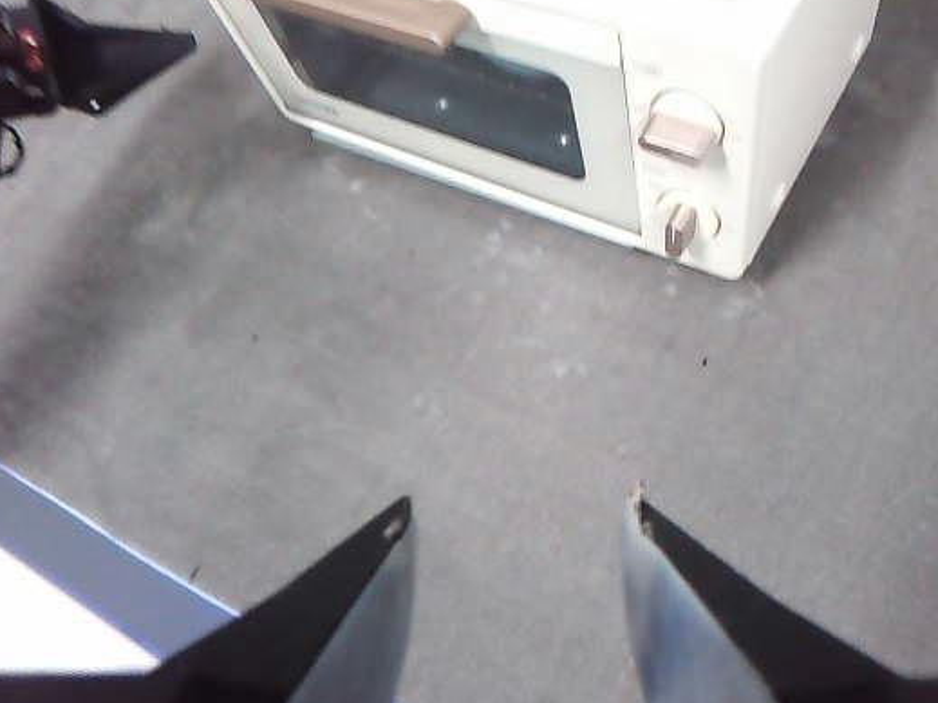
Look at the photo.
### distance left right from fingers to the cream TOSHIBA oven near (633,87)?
Should be 2.1 inches to the right.

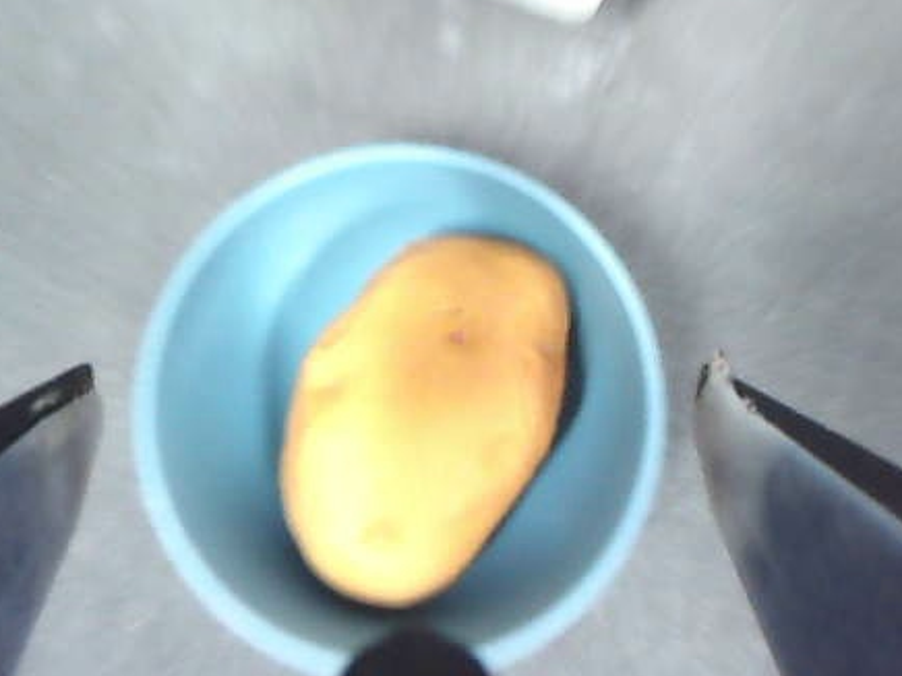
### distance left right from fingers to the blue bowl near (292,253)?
Should be 1.1 inches to the left.

